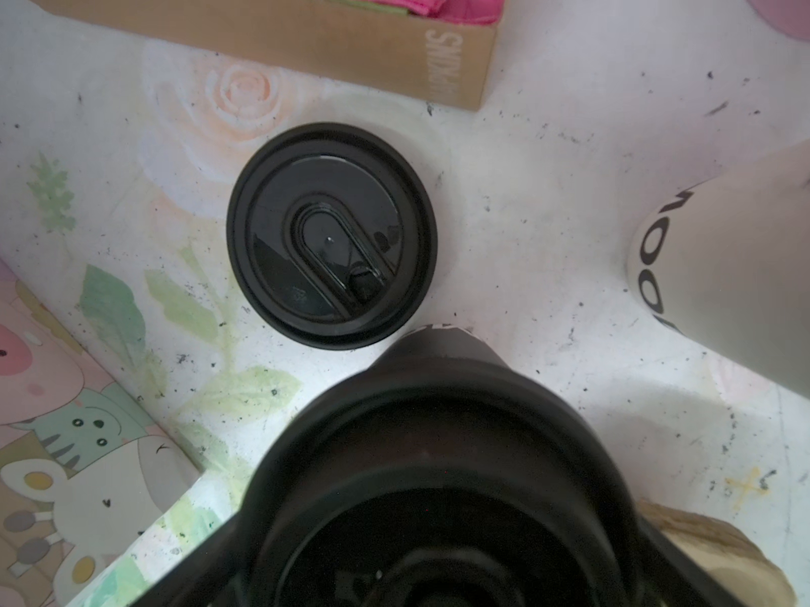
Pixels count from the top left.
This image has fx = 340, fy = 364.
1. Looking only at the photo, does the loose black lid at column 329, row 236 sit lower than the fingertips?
no
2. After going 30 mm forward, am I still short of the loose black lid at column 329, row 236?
yes
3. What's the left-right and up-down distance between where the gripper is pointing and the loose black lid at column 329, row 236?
left: 44 mm, up: 53 mm
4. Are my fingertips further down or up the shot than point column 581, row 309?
down
